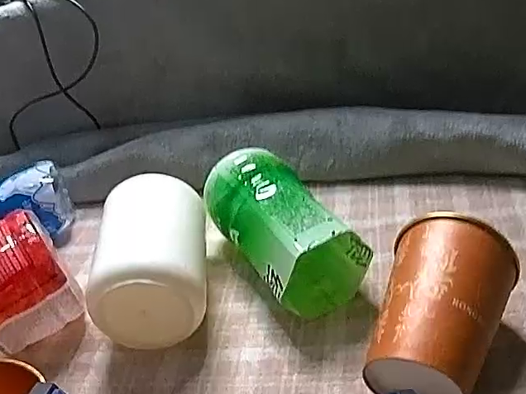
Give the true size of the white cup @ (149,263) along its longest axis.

11.4 cm or so.

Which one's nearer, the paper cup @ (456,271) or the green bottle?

The paper cup sits closer.

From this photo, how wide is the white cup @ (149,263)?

Around 6.6 cm, I'd say.

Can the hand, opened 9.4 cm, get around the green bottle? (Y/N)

Y

